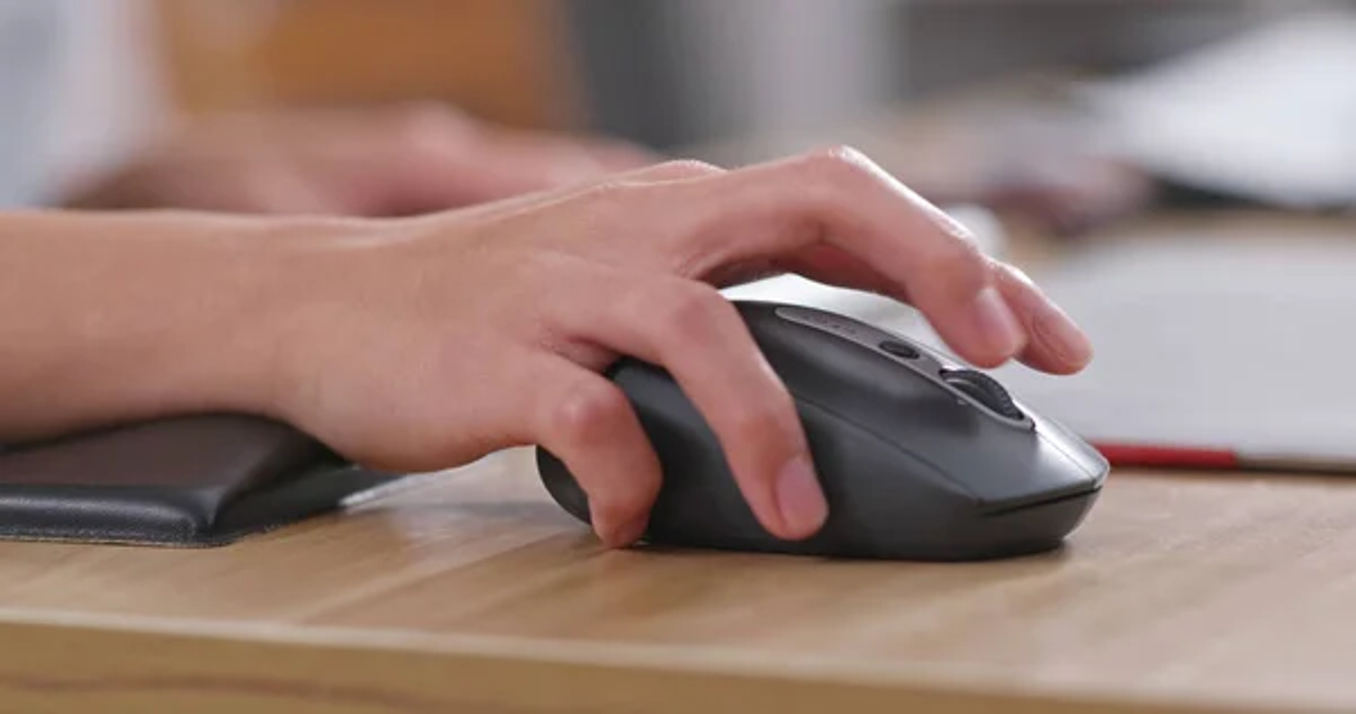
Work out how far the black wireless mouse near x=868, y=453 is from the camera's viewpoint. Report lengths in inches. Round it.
25 in
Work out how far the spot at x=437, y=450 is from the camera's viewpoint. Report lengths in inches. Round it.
27 in
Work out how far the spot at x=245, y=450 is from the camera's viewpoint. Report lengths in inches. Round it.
27 in
